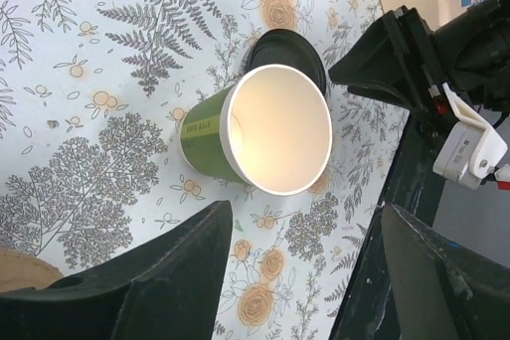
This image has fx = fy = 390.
0.2 m: is the cup at (259, 133) wider than that? (Y/N)
Answer: N
How far away does the cup at (259, 133) sit from the point where this was shot, in metres?
Answer: Looks like 0.335 m.
Range to the lid at (281, 46), in metres?
Answer: Maybe 0.397 m.
